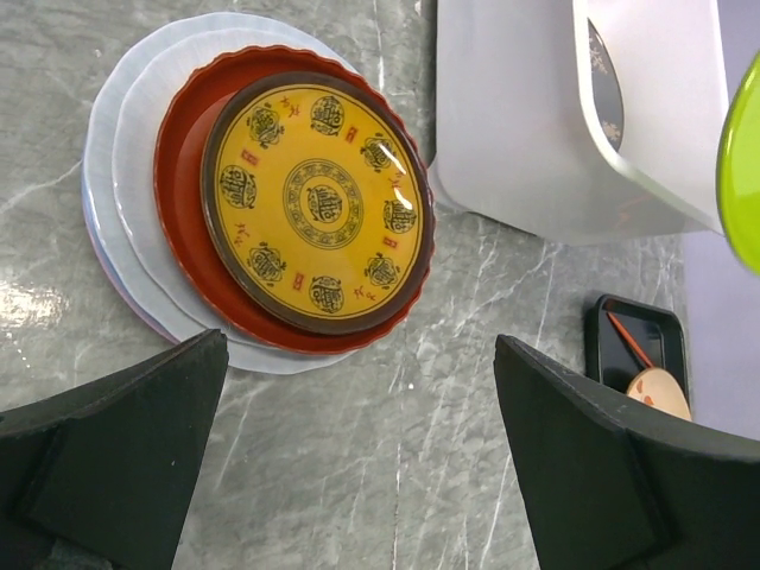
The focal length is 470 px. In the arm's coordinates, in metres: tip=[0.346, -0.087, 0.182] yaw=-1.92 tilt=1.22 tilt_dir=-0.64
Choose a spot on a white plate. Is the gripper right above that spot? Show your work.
White plate: at (249, 356)
Going straight down, the gripper lands at: (198, 367)
Error right in the picture ≈ 0.012 m
Error up in the picture ≈ 0.003 m
Picture right, in the arm's axes = (cos(yaw), sin(yaw)) = (cos(-1.92), sin(-1.92)) = (-0.342, -0.940)
Picture up, in the arm's axes = (-sin(yaw), cos(yaw)) = (0.940, -0.342)
Move = error right × picture right + error up × picture up = 0.012 × (-0.342, -0.940) + 0.003 × (0.940, -0.342) = (-0.001, -0.012) m
Target = tip + move = (0.346, -0.087) + (-0.001, -0.012) = (0.345, -0.099) m
Length of the move = √((-0.001)² + (-0.012)²) = 0.012 m
Lined up (within 0.02 m)? 0.012 < 0.02, so yes
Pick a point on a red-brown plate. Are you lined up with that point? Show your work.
Red-brown plate: at (198, 101)
Going straight down, the gripper lands at: (198, 367)
Error right in the picture ≈ -0.036 m
Error up in the picture ≈ 0.127 m
Picture right, in the arm's axes = (cos(yaw), sin(yaw)) = (cos(-1.92), sin(-1.92)) = (-0.342, -0.940)
Picture up, in the arm's axes = (-sin(yaw), cos(yaw)) = (0.940, -0.342)
Move = error right × picture right + error up × picture up = -0.036 × (-0.342, -0.940) + 0.127 × (0.940, -0.342) = (0.132, -0.010) m
Target = tip + move = (0.346, -0.087) + (0.132, -0.010) = (0.478, -0.097) m
Length of the move = √(0.132² + (-0.010)²) = 0.132 m
Lined up (within 0.02 m)? 0.132 ≥ 0.02, so no
